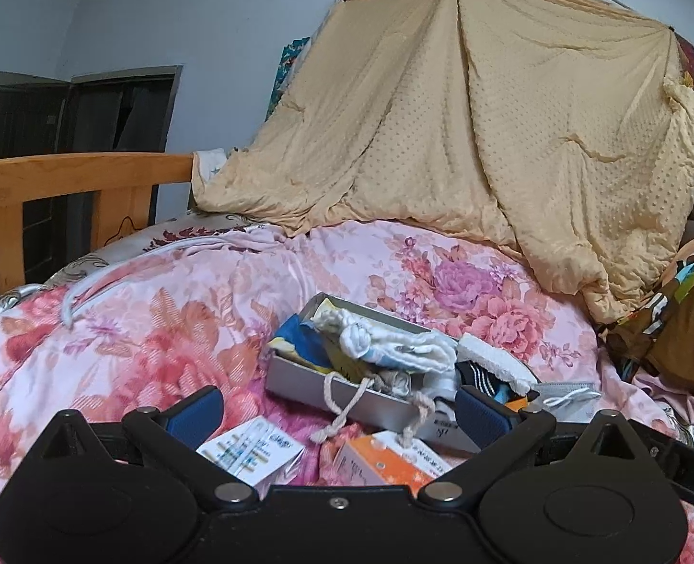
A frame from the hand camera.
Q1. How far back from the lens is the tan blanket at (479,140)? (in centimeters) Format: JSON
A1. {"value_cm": 83.0}

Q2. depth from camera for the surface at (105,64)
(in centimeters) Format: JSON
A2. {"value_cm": 130.4}

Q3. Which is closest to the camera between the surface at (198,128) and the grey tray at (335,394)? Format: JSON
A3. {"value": "grey tray at (335,394)"}

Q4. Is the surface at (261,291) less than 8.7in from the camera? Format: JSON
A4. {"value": false}

